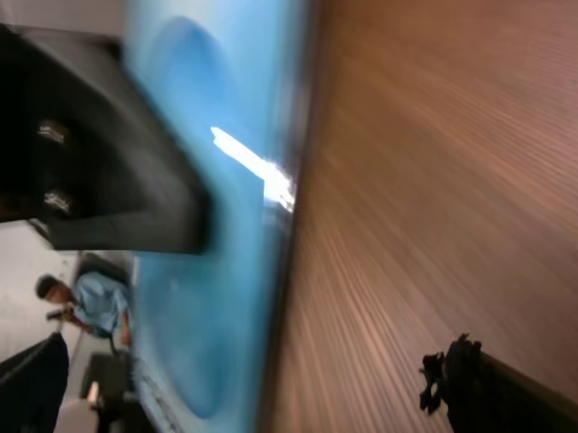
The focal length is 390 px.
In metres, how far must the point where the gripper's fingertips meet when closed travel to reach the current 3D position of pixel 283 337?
0.34

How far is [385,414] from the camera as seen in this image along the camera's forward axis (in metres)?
0.28

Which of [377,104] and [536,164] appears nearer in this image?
[536,164]

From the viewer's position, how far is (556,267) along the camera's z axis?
0.683 ft

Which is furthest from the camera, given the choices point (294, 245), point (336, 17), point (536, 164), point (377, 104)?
point (336, 17)

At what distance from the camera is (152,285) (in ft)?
0.36

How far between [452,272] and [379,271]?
0.220 feet

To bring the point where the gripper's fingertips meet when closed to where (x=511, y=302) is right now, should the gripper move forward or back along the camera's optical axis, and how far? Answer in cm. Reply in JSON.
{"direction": "forward", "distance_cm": 12.8}

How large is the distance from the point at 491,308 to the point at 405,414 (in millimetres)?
92

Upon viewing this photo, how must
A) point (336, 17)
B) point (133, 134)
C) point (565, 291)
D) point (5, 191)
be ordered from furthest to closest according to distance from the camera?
point (336, 17) → point (565, 291) → point (5, 191) → point (133, 134)

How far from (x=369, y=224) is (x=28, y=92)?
11.23 inches

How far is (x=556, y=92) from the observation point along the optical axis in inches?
9.20

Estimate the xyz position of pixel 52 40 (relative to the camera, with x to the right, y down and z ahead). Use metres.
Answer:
(-0.064, -0.048, 0.100)

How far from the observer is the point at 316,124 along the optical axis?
1.599 feet

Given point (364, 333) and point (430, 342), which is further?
point (364, 333)

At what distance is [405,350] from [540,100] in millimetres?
178

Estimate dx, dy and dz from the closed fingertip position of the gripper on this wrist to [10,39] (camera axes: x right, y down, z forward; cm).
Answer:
(-6.6, -8.2, 0.3)

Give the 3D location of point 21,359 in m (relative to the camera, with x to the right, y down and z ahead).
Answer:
(-0.054, 0.029, 0.074)

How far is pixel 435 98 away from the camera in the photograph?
1.042 ft

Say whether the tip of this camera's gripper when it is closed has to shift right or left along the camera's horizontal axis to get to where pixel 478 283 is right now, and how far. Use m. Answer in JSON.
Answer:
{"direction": "right", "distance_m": 0.121}

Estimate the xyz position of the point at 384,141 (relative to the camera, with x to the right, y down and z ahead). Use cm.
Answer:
(8.5, -6.7, 35.8)

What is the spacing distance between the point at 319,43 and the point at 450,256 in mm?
389

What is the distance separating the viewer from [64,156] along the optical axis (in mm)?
103

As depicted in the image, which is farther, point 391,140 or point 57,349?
point 391,140

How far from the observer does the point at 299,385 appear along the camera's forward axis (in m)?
0.37

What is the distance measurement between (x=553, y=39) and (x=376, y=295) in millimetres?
203

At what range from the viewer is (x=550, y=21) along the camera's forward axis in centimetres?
24.9
